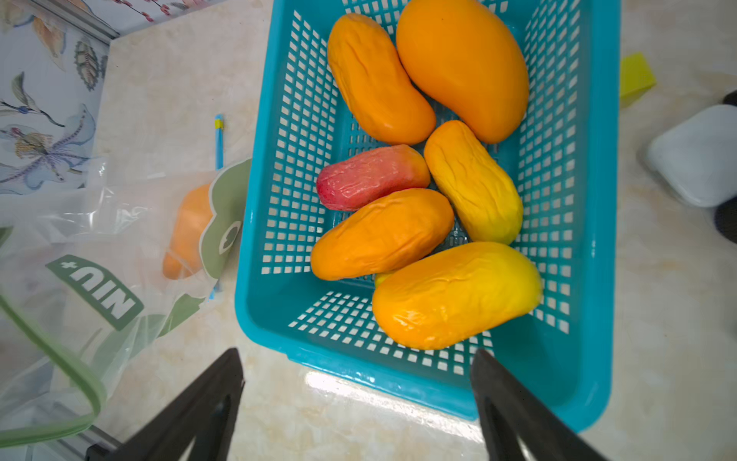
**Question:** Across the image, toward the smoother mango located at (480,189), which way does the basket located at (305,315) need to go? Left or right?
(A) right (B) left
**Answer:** A

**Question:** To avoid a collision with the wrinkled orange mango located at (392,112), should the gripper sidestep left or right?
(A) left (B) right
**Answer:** A

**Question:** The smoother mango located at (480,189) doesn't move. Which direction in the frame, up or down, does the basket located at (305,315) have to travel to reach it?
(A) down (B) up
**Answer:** B

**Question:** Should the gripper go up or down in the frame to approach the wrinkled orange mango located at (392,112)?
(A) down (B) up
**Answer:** B

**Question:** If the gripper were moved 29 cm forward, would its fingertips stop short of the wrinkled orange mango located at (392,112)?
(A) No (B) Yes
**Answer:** A

